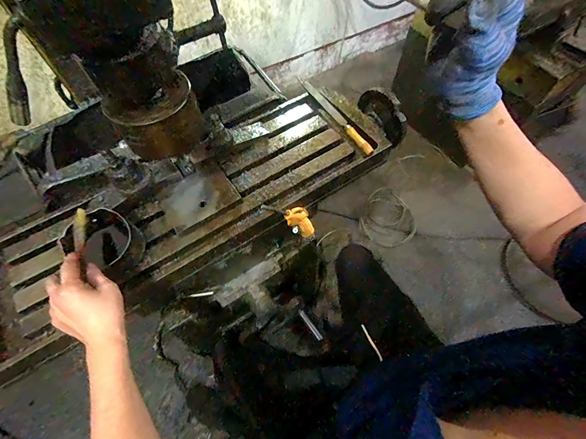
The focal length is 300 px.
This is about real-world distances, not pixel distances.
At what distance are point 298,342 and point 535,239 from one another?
0.515m

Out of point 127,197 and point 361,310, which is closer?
point 127,197

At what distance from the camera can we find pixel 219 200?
54.9 cm

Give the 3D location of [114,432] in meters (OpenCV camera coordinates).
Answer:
(-0.176, 0.211, 0.297)

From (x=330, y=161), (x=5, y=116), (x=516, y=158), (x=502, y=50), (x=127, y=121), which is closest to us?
(x=502, y=50)

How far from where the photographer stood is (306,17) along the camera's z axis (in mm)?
1758

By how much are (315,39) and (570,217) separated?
1.960 metres

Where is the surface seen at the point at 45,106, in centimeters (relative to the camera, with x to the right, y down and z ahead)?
(-114.2, -52.4, 138.8)

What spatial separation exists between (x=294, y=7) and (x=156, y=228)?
1.660 meters

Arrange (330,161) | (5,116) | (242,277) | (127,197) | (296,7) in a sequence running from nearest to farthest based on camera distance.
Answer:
(127,197), (330,161), (242,277), (5,116), (296,7)

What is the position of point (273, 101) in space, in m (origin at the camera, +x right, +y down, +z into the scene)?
(-0.045, -0.271, 0.688)

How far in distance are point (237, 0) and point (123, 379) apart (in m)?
1.741

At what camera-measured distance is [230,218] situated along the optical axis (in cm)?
55.2

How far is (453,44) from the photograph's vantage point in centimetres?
25.4

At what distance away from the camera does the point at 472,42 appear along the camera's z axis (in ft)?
0.784

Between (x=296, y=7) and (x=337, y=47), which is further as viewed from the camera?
(x=337, y=47)

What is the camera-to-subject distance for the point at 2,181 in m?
1.241

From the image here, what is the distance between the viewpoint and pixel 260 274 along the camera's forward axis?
0.686m

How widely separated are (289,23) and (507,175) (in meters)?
1.778

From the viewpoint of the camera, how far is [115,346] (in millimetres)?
357

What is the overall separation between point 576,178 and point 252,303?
2.035ft

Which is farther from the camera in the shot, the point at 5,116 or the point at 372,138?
the point at 5,116

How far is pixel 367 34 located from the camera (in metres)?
2.021
